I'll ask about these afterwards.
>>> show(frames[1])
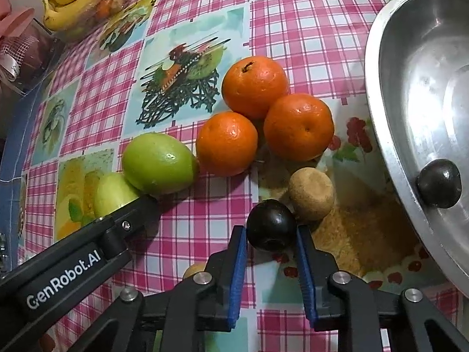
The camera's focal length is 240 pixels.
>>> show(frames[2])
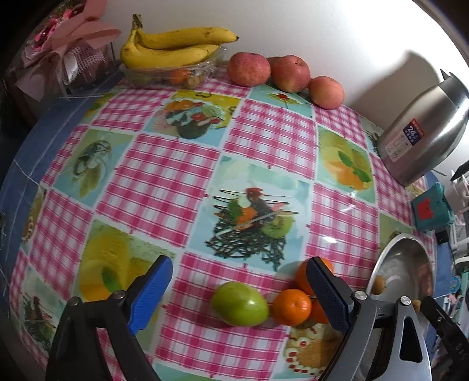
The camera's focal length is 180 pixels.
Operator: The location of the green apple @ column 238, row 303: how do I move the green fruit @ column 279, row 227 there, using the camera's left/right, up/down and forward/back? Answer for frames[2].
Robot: Left 0.044 meters, down 0.054 meters, back 0.063 meters.
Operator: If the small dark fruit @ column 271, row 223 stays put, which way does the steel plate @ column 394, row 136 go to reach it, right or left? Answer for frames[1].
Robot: Left.
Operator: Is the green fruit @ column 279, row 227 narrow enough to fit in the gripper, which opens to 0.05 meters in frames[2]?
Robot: Yep.
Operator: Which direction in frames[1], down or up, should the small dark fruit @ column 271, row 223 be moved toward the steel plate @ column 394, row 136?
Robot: Up.
